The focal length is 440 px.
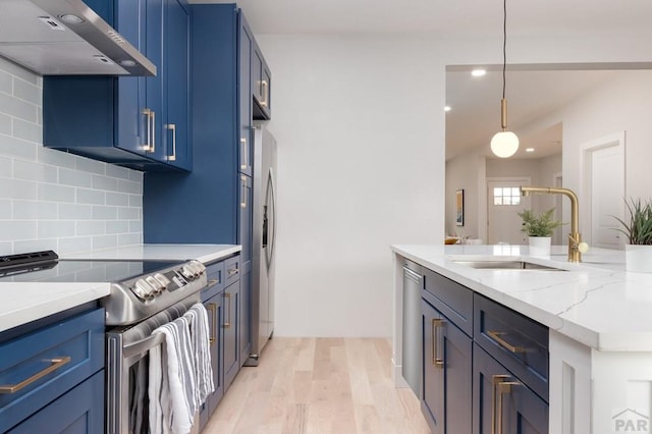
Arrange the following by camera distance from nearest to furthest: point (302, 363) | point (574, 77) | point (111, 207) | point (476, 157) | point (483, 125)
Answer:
point (111, 207)
point (302, 363)
point (574, 77)
point (483, 125)
point (476, 157)

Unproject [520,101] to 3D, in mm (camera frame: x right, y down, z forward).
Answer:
(2669, -1590, 5984)

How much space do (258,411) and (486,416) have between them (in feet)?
4.98

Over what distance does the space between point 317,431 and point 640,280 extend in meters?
1.59

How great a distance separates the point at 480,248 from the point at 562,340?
195 centimetres

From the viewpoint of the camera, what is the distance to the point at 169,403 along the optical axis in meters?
1.38

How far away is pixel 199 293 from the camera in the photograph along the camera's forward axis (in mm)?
1931

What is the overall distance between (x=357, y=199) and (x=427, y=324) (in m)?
2.07

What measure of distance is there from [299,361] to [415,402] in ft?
3.41

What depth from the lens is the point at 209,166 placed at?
289cm

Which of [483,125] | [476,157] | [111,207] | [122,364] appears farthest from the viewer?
[476,157]

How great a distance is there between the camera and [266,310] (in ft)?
11.6

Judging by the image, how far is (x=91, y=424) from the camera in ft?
3.61

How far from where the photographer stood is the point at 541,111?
6.55 metres

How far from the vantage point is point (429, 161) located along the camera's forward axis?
397cm

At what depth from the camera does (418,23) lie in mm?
3734

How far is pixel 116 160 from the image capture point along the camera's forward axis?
2348 mm

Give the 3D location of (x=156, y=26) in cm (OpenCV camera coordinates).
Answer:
(-90, -101, 231)

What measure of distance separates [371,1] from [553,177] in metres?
7.75

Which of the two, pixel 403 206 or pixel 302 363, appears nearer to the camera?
pixel 302 363

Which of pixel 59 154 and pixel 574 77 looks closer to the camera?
pixel 59 154

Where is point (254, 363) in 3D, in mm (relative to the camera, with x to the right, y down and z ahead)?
(-524, 1066, 3174)

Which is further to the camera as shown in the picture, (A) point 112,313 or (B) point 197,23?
(B) point 197,23
